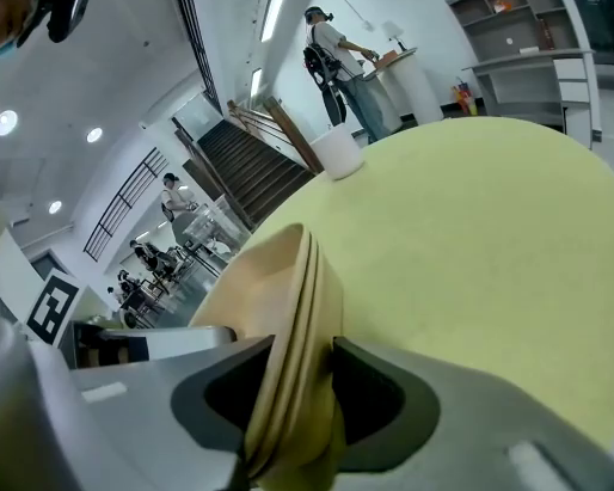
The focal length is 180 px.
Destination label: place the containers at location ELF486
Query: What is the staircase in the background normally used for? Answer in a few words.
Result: Walking between floors
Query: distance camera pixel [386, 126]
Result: 1.79 metres
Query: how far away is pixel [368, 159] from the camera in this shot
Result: 0.34 metres
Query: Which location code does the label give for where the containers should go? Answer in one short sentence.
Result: The containers should go to location ELF486.
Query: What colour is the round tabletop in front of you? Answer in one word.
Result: Yellow
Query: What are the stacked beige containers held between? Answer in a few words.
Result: Your gripper's two fingers
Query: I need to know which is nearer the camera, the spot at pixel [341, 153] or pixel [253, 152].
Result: The spot at pixel [341, 153]
